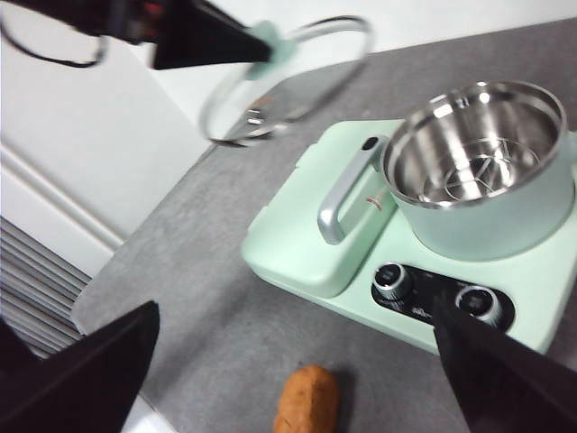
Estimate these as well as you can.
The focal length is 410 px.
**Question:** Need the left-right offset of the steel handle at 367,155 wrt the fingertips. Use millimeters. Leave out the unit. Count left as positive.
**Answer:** -78

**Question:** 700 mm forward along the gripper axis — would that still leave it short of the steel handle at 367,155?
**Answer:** No.

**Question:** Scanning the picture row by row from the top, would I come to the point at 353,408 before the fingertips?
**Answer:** No.

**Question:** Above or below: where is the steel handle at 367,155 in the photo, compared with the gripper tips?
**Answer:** Above.

